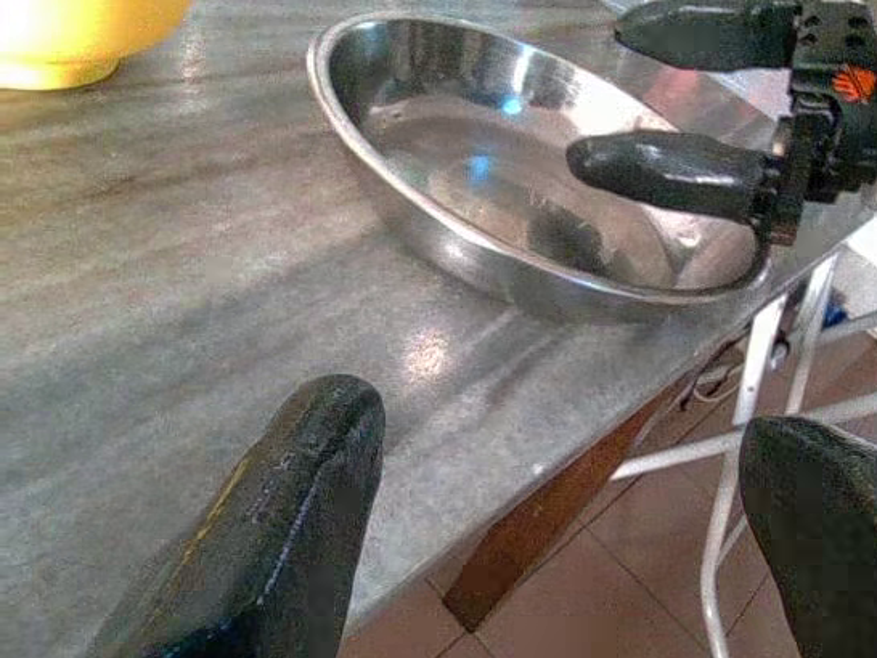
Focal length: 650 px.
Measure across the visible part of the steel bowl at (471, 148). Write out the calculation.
True size ≈ 14.2 cm
Opposite edges: (308, 67), (748, 287)
Apparent size = sqrt((748 - 308)^2 + (287 - 67)^2) = 492 px
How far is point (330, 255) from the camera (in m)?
0.177
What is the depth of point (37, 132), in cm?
16.7
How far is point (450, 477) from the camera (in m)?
0.144
